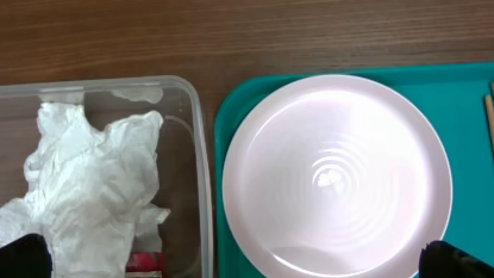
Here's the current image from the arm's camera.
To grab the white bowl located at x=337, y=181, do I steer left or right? right
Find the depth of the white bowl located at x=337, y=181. 0.338 meters
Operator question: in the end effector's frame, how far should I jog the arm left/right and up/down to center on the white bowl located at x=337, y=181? 0.088 meters to the right, 0.125 meters down
